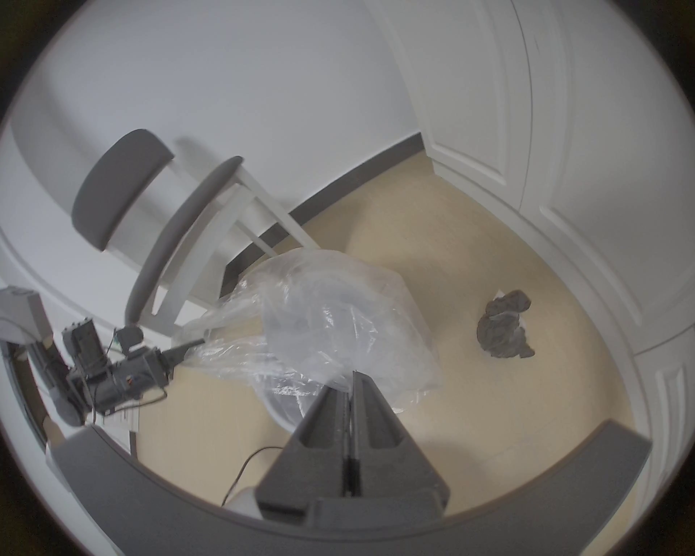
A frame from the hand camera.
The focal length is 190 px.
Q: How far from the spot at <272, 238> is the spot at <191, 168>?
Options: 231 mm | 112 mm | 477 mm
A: 477 mm
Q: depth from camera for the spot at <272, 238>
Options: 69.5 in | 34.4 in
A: 34.4 in
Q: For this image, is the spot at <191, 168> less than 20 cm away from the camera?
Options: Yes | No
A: No
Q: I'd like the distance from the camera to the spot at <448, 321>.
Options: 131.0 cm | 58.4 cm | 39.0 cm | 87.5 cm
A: 39.0 cm
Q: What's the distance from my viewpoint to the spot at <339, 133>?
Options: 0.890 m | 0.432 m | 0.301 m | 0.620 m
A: 0.620 m
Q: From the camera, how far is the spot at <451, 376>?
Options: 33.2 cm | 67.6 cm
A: 33.2 cm
